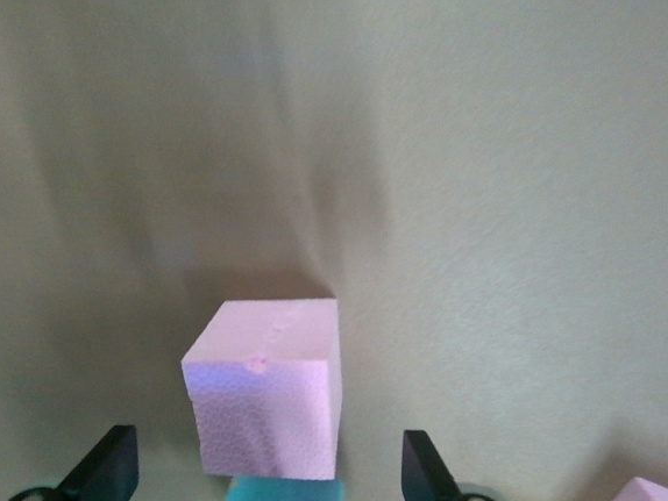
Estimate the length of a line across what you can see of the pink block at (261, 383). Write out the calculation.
Real span ≈ 7.9 cm
Edge pixels: (259, 301), (264, 476)
Span in the image = sqrt((264 - 259)^2 + (476 - 301)^2) = 175 px
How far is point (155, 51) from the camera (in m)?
0.198
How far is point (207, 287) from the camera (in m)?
0.234
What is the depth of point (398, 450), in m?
0.255
